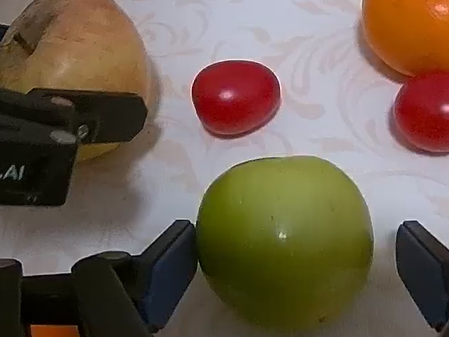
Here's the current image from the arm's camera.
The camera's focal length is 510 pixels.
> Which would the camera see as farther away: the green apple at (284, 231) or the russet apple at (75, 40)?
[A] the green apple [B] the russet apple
[B] the russet apple
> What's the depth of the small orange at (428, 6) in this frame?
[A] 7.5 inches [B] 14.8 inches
[A] 7.5 inches
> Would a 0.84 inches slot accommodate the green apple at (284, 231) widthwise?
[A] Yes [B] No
[B] No
